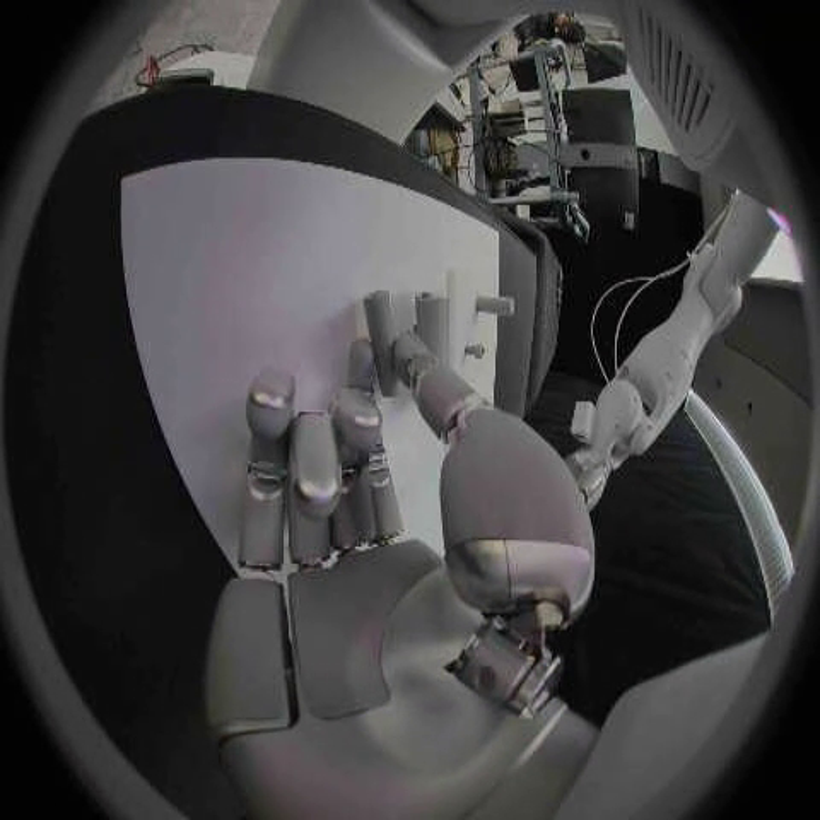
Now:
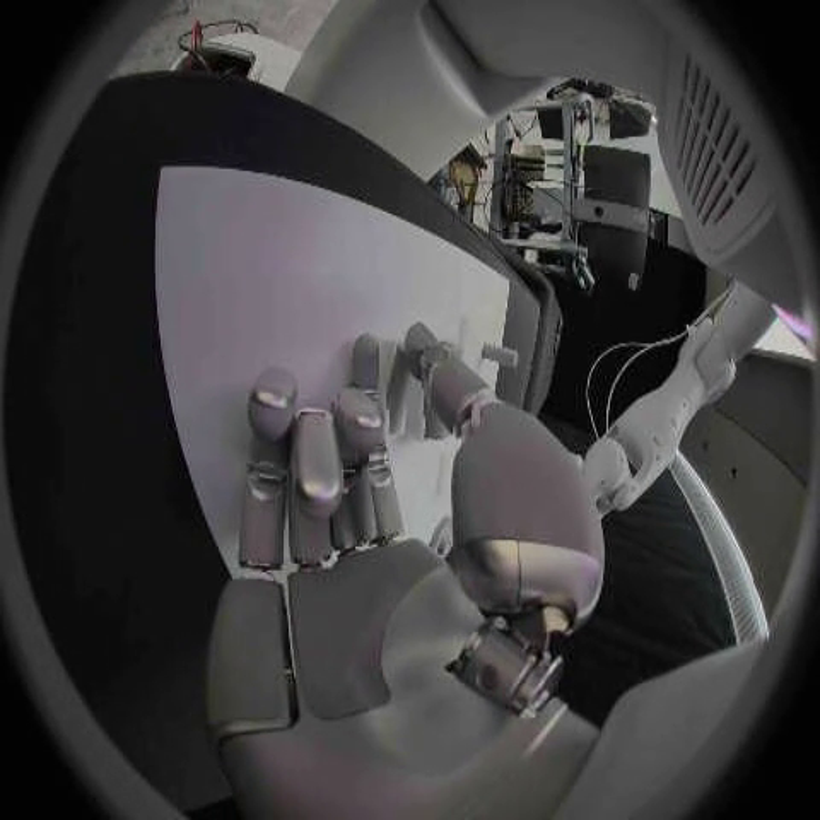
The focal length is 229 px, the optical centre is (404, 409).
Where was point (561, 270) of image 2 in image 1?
[554, 221]
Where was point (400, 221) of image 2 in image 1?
[369, 180]
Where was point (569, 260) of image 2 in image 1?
[561, 208]
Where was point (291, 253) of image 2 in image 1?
[258, 228]
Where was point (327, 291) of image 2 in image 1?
[300, 259]
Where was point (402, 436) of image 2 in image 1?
[401, 400]
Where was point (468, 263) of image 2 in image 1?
[451, 216]
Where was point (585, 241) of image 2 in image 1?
[575, 187]
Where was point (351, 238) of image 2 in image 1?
[318, 203]
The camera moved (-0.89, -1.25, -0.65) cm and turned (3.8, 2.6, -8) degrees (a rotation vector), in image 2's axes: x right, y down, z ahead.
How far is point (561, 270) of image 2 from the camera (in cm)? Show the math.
Match in image 1: (554, 221)
Lens distortion: too large to triangulate
Estimated depth ≈ 108.7 cm
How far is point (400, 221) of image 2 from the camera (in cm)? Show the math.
Match in image 1: (369, 180)
Lens distortion: too large to triangulate
Estimated depth ≈ 12.9 cm
